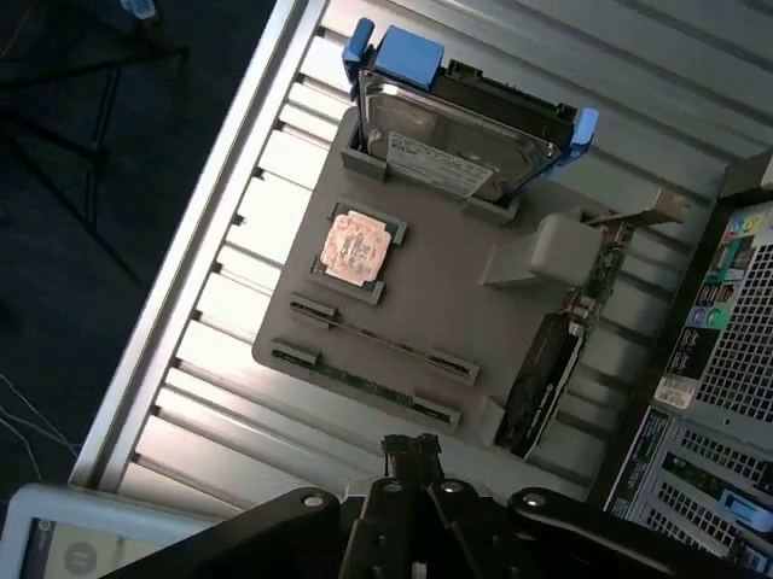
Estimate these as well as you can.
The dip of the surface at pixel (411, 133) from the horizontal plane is 90°.
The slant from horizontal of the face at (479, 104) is 7°.
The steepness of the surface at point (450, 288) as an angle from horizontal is 0°.
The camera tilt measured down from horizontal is 89°.
